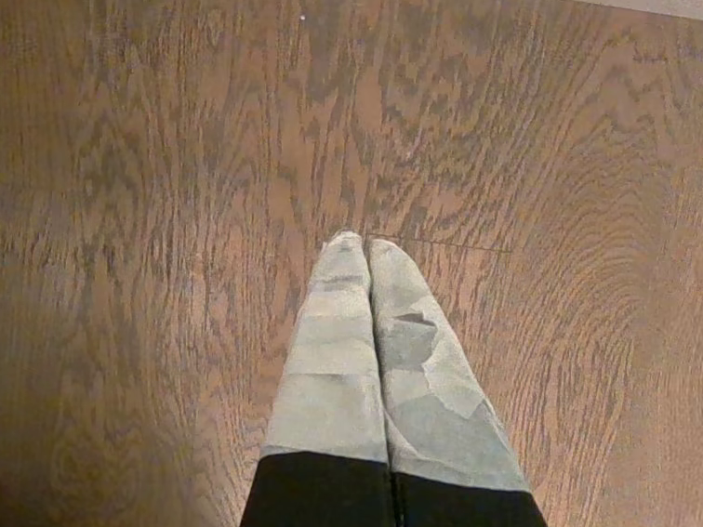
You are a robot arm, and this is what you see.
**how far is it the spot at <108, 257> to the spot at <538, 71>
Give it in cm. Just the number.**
43.8

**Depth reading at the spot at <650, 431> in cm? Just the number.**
62.8

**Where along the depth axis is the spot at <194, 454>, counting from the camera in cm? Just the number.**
57.9

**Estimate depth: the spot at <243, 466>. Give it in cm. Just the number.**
58.5

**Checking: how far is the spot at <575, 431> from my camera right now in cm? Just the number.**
62.1

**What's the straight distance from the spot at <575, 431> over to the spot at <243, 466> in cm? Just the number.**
34.1

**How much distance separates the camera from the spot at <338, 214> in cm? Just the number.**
56.7

